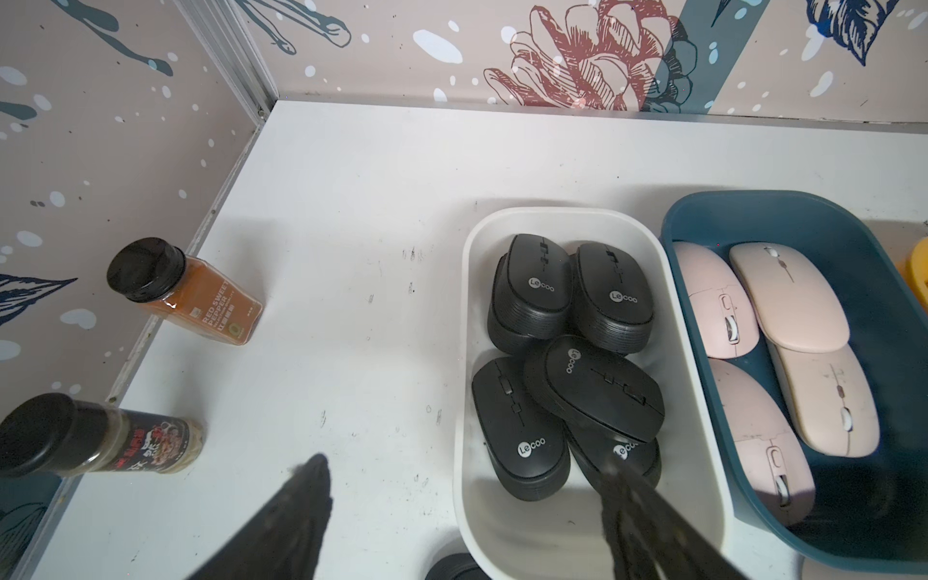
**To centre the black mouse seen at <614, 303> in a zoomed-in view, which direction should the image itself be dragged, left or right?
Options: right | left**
left

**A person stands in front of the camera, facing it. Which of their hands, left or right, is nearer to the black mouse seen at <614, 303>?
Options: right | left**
left

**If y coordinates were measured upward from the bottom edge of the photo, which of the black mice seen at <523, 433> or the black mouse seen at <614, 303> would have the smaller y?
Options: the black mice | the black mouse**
the black mice

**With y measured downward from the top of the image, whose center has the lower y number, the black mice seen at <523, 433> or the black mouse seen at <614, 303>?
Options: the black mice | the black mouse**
the black mouse

